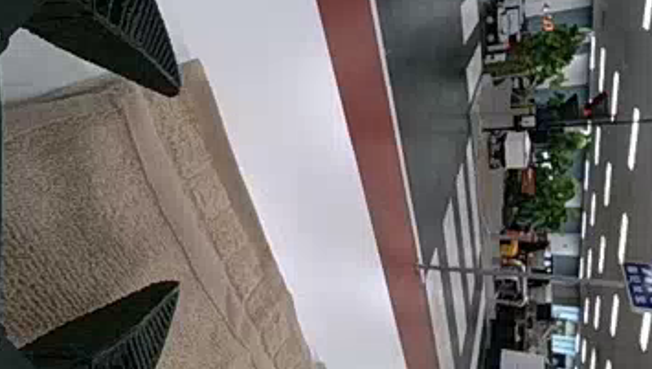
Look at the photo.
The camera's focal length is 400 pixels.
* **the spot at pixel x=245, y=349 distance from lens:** 25.9 cm
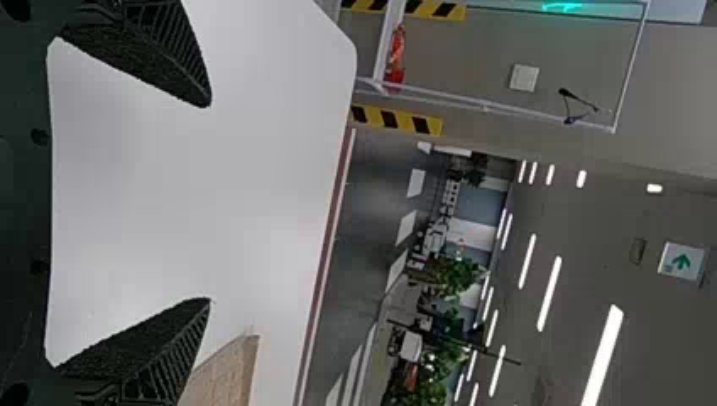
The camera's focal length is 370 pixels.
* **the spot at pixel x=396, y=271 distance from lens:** 771.8 cm
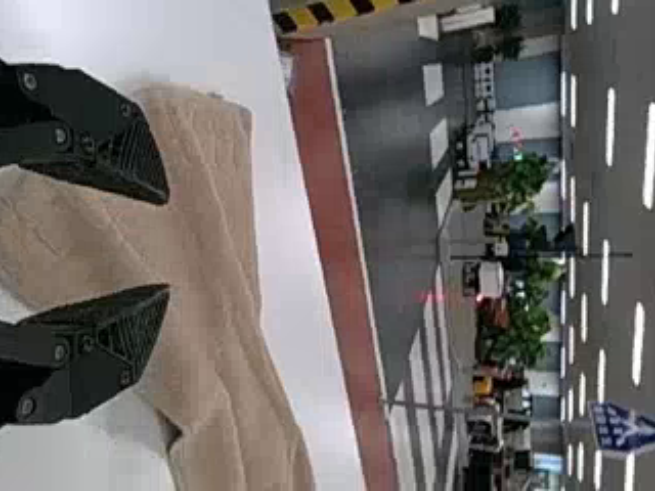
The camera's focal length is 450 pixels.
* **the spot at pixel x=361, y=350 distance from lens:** 334.3 cm
